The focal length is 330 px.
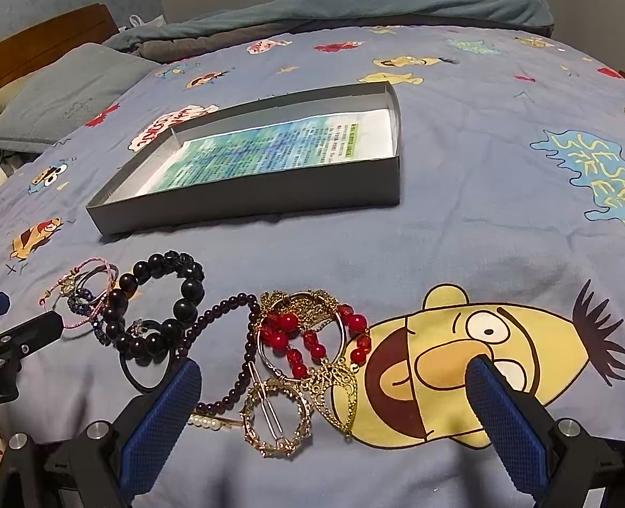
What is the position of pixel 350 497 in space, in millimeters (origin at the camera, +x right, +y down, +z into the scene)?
(16, 107, 115)

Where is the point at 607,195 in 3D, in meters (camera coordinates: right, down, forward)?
(0.245, -0.054, 0.189)

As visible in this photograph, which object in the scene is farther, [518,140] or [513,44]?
[513,44]

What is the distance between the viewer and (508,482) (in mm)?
97

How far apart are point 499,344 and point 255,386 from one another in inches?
4.91

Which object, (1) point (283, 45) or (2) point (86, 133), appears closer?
(2) point (86, 133)

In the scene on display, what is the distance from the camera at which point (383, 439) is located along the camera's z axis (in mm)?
130

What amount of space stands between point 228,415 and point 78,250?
0.836 feet

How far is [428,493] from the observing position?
107 mm

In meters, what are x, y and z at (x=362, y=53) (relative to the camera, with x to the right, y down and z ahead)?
(0.102, -0.436, 0.613)

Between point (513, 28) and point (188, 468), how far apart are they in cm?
137.9

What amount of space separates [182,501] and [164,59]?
1453 millimetres

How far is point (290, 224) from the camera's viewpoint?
22.6 centimetres

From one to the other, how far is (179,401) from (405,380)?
0.10 meters

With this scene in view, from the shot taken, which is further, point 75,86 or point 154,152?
point 75,86

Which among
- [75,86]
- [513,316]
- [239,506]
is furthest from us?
[75,86]

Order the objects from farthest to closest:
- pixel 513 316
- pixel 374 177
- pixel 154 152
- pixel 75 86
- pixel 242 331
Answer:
pixel 75 86
pixel 154 152
pixel 374 177
pixel 242 331
pixel 513 316

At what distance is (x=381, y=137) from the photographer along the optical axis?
29.6 centimetres

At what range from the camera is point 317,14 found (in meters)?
0.97

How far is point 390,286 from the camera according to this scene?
172 millimetres

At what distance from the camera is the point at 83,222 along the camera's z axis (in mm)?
330

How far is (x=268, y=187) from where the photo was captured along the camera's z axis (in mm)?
220

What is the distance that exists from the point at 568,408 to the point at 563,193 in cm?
17.0
